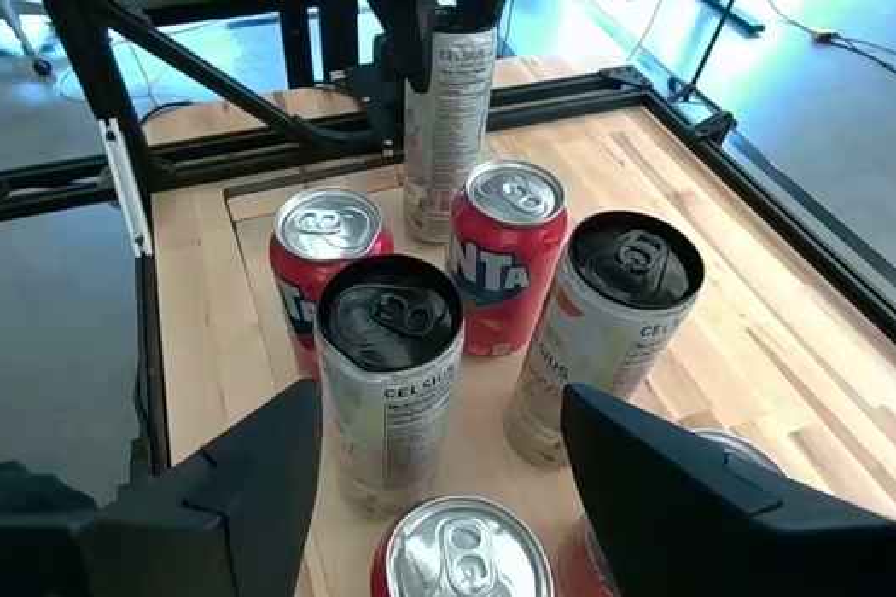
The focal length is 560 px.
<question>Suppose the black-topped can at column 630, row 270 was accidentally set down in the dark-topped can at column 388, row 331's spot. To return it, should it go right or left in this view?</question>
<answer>right</answer>
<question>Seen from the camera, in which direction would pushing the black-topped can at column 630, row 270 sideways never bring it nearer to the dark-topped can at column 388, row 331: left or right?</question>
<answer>right</answer>
